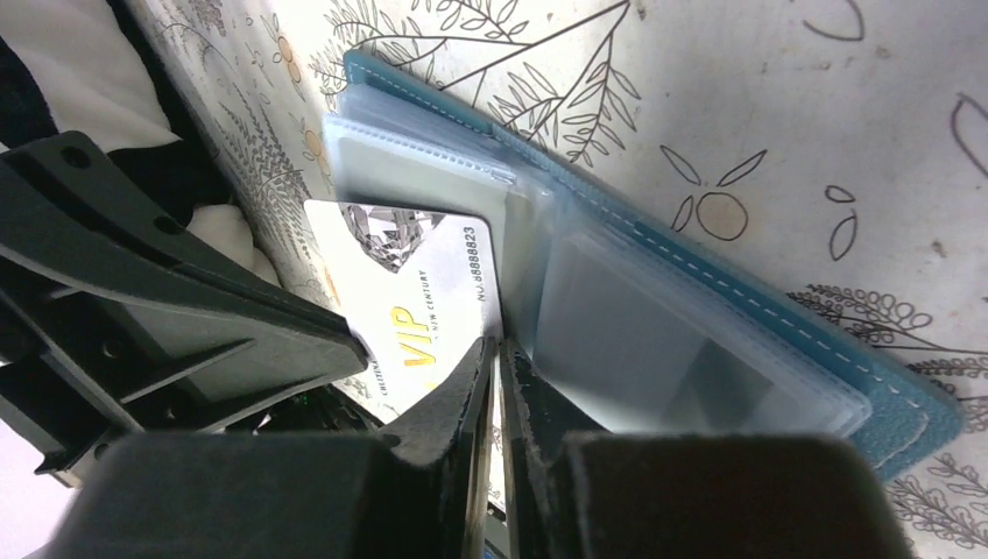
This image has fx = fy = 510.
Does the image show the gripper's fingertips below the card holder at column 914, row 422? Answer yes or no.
no
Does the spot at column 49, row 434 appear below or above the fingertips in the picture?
below
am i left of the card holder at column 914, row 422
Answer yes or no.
yes
